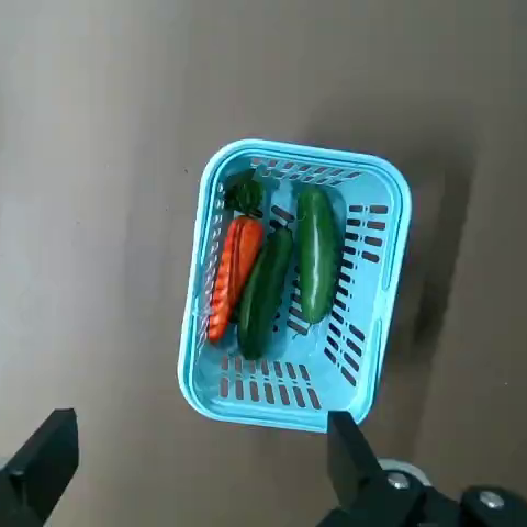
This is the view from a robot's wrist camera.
depth of the carrot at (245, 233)
Roughly is fine. Don't use digits.
fifty-one centimetres
Lining up with the carrot — what's the left/right and up/down move for the gripper? Roughly is fine. Don't use digits.
right: three centimetres and up: five centimetres
is the gripper right of the basket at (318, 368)
no
What is the projected distance from the fingertips to the basket along the approach direction? Roughly is fine. Don't use digits.
thirty-seven centimetres
